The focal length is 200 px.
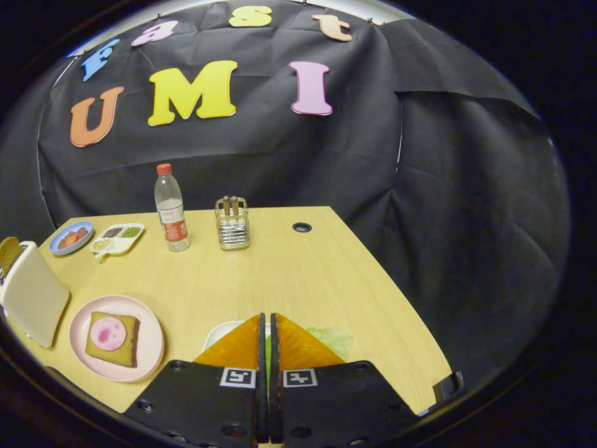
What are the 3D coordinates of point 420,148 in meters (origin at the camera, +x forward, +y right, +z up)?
(0.654, 0.511, 0.355)

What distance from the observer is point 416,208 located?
725mm

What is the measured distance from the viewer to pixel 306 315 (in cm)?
30.8

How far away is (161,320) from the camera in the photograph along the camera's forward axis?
0.241 metres

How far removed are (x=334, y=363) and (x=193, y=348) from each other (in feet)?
0.837

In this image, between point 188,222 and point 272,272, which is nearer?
point 272,272

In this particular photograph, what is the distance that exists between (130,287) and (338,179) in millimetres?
879

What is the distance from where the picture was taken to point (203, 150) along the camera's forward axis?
667 mm

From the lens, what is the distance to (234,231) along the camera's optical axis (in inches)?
17.92

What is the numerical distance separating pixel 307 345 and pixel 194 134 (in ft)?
2.683

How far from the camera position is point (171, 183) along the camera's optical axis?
0.361 m

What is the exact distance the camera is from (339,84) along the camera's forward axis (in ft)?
2.058

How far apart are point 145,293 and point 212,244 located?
23.2 cm

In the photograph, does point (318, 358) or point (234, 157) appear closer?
point (318, 358)

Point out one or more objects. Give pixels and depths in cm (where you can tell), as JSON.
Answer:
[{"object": "white tray", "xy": [218, 331], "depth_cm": 24.5}, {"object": "toasted bread", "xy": [112, 338]}]

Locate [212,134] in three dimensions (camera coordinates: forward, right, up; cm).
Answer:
(64.6, -31.7, 40.2)

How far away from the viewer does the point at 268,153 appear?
0.749 metres

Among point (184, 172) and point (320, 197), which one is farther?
point (320, 197)
